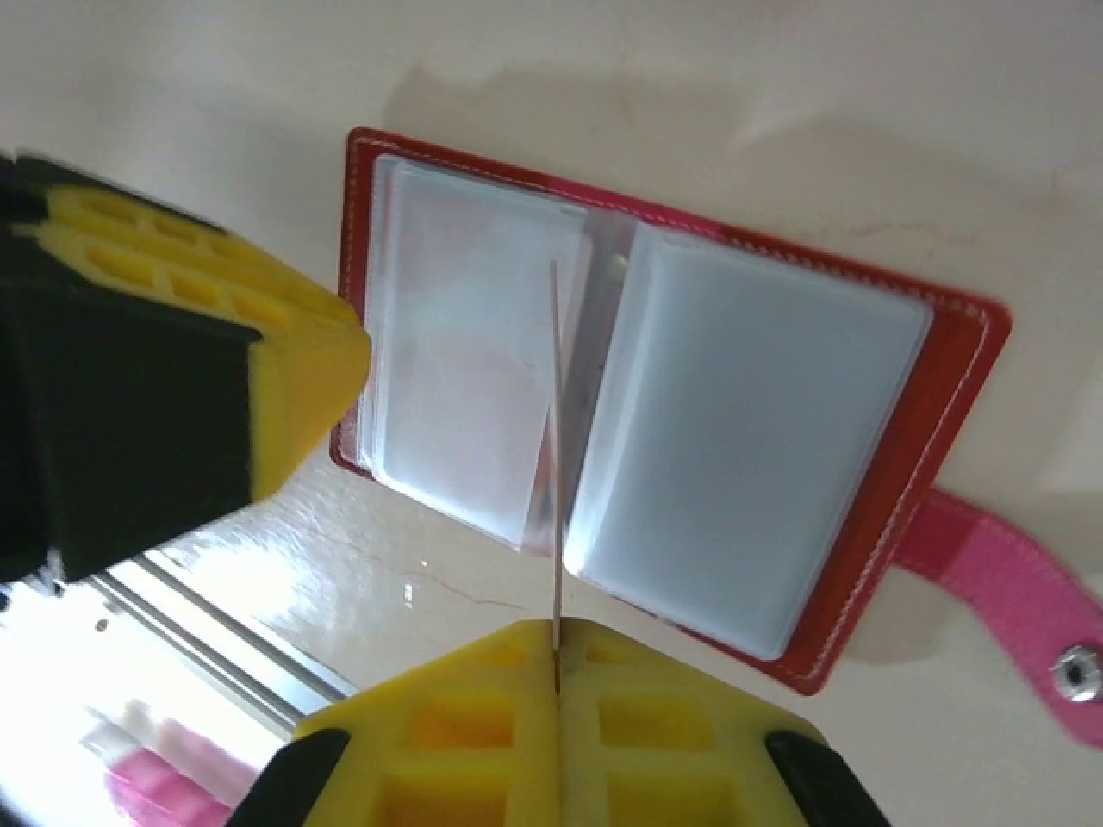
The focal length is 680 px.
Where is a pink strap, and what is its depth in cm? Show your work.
Position in the image: (1031, 603)
Opposite edges: (997, 639), (1066, 569)
Size in pixels = sqrt((1066 - 997)^2 + (639 - 569)^2) = 98 px
Real size ≈ 2.2 cm
Distance from the camera = focal length * real size / size in pixels = 680 * 2.2 / 98 = 15.3 cm
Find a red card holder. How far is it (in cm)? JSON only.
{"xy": [971, 326], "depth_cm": 12.7}
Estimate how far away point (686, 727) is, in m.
0.071
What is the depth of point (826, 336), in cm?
13.6
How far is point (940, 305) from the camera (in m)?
0.129
